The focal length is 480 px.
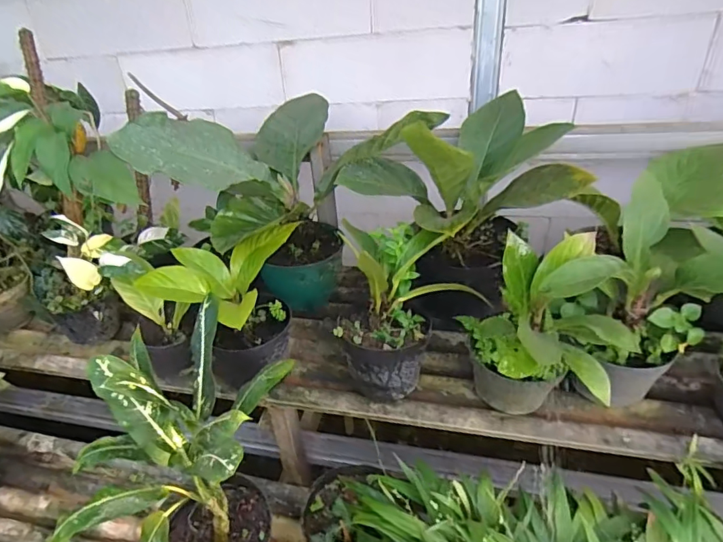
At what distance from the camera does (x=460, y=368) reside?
1.057 m

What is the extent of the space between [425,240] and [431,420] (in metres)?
0.354

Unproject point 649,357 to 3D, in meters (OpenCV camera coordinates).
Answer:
(0.501, 0.152, 0.892)

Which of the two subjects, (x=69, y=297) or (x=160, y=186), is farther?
(x=160, y=186)

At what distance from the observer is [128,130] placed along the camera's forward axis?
3.161 feet

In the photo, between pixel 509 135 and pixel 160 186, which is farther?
pixel 160 186

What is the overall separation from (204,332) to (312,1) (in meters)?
1.273

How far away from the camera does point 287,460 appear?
1154mm

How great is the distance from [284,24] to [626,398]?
1.473m

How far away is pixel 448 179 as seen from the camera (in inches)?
40.80

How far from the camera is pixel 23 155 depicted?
0.986 m

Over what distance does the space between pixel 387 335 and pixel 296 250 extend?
0.355m

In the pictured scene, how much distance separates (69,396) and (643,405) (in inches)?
61.63

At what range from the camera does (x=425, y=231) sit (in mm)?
927

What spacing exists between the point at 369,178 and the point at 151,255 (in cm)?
57.4

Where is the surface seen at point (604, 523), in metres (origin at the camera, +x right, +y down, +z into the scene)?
(0.388, 0.406, 0.814)

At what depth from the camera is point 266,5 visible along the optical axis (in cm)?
156.0

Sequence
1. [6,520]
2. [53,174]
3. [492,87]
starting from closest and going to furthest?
[53,174] < [6,520] < [492,87]

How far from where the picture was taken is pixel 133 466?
47.58 inches

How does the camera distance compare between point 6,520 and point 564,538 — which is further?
point 6,520

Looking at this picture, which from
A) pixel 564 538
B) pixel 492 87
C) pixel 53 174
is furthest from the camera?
pixel 492 87

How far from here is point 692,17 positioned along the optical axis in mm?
1366

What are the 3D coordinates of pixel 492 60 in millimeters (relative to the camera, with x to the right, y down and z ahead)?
(390, -634, 1496)
